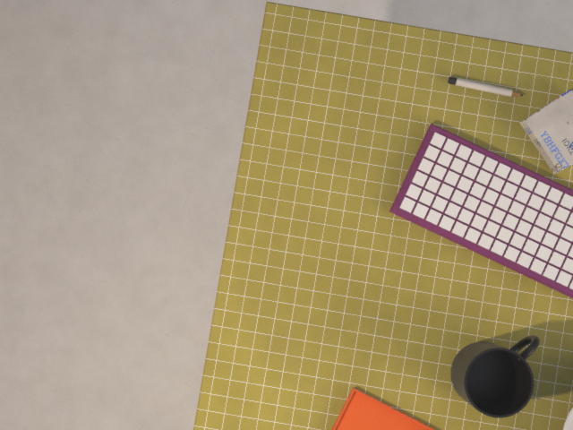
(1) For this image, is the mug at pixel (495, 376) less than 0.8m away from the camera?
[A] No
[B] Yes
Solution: A
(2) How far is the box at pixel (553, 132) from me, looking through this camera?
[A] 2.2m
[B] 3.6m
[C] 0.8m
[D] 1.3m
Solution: D
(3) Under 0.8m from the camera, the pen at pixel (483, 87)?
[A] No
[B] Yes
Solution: A
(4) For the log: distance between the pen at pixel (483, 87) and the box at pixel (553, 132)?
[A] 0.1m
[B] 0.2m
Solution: A
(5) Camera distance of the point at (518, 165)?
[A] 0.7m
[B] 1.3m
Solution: B
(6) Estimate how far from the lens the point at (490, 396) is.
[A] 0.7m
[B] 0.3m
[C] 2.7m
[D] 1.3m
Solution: D
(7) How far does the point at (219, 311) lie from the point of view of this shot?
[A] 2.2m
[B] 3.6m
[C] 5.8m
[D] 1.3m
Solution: D
